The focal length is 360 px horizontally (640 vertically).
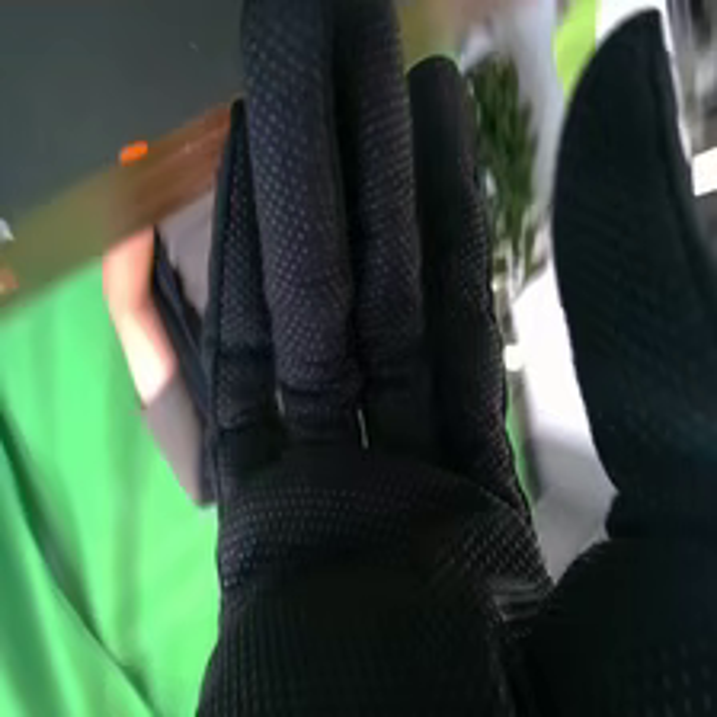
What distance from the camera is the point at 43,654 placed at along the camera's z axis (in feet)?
3.566

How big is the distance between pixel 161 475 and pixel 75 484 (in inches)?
9.65

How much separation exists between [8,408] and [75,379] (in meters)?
0.168

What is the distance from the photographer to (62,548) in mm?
1119

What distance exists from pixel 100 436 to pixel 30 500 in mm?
203

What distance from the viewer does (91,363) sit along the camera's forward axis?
1.168 metres

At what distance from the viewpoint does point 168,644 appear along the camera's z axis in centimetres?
120.4

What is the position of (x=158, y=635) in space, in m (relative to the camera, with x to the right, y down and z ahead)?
(-0.679, 0.524, 1.196)

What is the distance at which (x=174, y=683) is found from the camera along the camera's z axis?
1.203 m

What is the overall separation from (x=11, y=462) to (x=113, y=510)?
0.282 metres

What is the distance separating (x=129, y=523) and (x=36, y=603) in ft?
0.861

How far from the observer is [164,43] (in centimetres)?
18.0

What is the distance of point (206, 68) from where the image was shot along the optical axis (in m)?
0.205

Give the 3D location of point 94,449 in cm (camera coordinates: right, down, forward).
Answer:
(-86.7, 17.1, 116.2)

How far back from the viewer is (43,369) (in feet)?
3.676

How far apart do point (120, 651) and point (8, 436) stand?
1.630ft

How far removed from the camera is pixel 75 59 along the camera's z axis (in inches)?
6.55

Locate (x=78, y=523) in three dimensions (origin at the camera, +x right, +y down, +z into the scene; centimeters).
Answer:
(-90.0, 29.9, 113.7)
